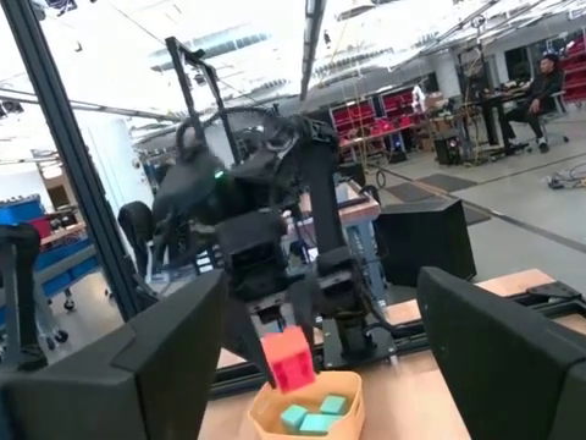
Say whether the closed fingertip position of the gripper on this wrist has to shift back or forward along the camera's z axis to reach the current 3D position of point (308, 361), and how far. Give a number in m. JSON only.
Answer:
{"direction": "forward", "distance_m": 0.192}

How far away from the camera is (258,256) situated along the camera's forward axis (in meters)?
0.376

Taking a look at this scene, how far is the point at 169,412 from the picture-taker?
68mm

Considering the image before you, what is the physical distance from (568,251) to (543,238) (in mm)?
284

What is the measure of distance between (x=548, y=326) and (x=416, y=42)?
19.131 ft

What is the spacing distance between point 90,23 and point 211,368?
184.82 inches

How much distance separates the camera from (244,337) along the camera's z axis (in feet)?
1.189

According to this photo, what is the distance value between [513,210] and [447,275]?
4.111 meters

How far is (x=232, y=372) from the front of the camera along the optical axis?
2.397ft

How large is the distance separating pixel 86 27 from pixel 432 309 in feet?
15.395

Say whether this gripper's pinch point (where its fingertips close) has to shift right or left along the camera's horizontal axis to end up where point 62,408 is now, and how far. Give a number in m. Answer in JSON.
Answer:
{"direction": "left", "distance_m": 0.034}

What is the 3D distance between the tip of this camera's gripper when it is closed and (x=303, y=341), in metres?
0.212

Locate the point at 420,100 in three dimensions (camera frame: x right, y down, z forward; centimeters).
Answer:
(177.0, -165.2, 546.7)

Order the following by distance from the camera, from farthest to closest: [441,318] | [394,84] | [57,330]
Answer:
[394,84] > [57,330] > [441,318]

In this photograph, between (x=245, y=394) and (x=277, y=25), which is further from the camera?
(x=277, y=25)

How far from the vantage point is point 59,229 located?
3.639m

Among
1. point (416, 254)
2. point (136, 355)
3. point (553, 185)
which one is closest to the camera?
point (136, 355)

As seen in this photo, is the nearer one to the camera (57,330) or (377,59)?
(57,330)

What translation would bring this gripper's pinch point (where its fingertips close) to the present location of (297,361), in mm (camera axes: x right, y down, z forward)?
(-7, 89, 190)

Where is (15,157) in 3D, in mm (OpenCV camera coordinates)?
(-3147, -712, 4425)

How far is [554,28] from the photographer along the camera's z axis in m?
5.002

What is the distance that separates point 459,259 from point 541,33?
4324 millimetres

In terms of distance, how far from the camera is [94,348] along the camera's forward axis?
0.063 m

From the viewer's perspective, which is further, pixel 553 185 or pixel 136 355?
pixel 553 185

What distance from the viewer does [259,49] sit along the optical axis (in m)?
4.842

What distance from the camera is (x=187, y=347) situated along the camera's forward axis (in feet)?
0.244

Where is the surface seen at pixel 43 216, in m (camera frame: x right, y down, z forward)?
(-2.296, -0.028, 3.605)
